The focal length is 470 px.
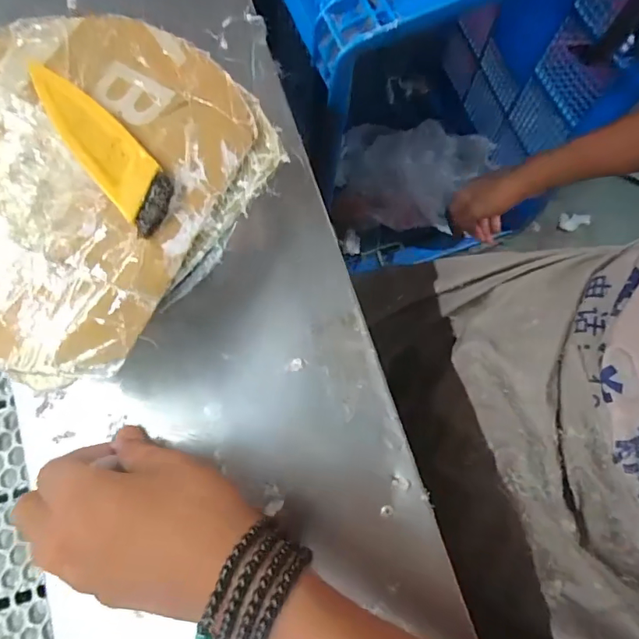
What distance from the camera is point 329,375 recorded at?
1.040 feet

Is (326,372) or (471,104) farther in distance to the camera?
(471,104)

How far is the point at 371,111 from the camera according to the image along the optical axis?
1.180 meters

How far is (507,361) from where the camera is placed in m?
0.393

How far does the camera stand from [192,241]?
0.272 meters

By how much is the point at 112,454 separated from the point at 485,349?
0.300m

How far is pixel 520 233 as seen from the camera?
1151mm

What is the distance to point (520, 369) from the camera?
0.387 meters

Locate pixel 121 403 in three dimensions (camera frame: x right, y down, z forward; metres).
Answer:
(-0.134, 0.057, 0.319)

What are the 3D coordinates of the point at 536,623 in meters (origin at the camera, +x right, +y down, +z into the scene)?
(0.177, 0.247, 0.383)

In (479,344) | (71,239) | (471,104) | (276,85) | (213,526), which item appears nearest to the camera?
(213,526)

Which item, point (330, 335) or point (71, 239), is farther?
point (330, 335)

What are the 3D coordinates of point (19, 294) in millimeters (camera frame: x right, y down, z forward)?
(-166, -14, 260)

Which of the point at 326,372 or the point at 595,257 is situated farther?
the point at 595,257

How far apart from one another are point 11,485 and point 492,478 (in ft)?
1.264

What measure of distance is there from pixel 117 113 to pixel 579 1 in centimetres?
79.3

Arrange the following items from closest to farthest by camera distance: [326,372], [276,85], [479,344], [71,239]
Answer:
[71,239], [326,372], [276,85], [479,344]

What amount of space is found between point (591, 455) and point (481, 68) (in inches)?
37.76

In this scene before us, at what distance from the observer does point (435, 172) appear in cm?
107.0

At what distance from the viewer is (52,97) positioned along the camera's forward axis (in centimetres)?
28.6

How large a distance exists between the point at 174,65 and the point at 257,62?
104mm

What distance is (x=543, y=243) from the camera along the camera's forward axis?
1.137 metres
